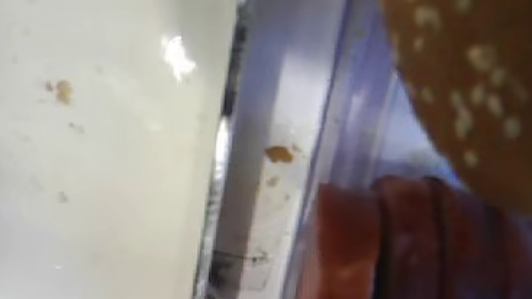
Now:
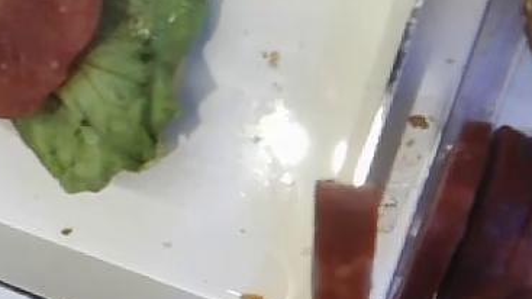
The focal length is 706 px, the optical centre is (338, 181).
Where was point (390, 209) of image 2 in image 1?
[260, 264]
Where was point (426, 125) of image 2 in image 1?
[290, 157]
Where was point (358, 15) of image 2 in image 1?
[171, 22]
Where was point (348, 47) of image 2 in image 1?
[165, 67]
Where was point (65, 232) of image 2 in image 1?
out of view
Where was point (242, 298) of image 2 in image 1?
out of view
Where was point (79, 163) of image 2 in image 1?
out of view
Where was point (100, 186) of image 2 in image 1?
out of view
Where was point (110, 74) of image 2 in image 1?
out of view
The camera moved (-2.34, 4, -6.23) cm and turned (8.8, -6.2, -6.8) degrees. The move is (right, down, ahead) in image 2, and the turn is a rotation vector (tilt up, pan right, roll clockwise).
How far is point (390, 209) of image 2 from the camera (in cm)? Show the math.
Same point in image 1: (260, 264)
Lens distortion: small
Without the rotation = (260, 264) rotated by (-8.8, 6.2, 6.8) degrees = (320, 370)
Disparity in y = 370 − 209 = 161 px
Pixels from centre = 370 − 181 = 189 px
Depth = (focal length × move down − pixels from centre × move ahead) ÷ disparity = (706 × 4 − 189 × (-6.23)) ÷ 161 = (2824 − (-1177.47)) ÷ 161 = 4001.47 ÷ 161 = 24.9 cm
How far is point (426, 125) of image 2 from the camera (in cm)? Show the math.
Same point in image 1: (290, 157)
Lens distortion: small
Without the rotation = (290, 157) rotated by (-8.8, 6.2, 6.8) degrees = (363, 265)
Disparity in y = 265 − 125 = 140 px
Pixels from centre = 265 − 181 = 84 px
Depth = (focal length × move down − pixels from centre × move ahead) ÷ disparity = (706 × 4 − 84 × (-6.23)) ÷ 140 = (2824 − (-523.32)) ÷ 140 = 3347.32 ÷ 140 = 23.9 cm
